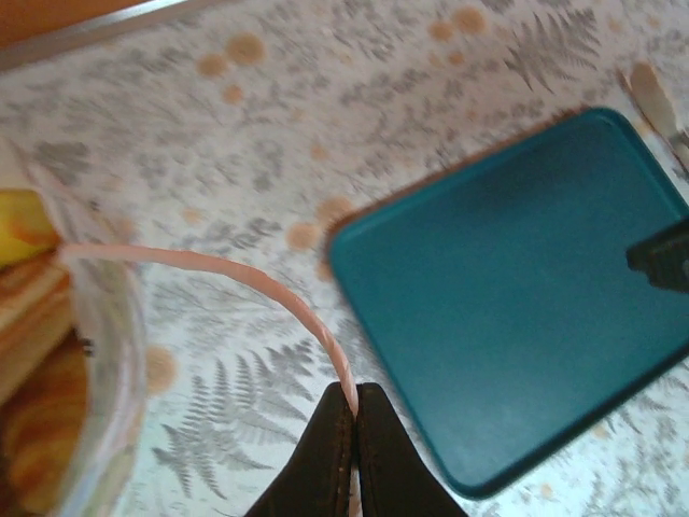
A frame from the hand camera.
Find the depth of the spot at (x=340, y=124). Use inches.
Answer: 17.0 inches
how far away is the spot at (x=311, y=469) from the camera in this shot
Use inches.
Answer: 2.3 inches
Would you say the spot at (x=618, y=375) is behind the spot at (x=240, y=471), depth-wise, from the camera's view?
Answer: Yes
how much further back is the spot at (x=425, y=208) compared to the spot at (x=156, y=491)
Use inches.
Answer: 3.3 inches
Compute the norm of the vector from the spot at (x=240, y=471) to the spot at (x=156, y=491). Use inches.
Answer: 2.6 inches
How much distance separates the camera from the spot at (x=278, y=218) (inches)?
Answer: 15.7 inches
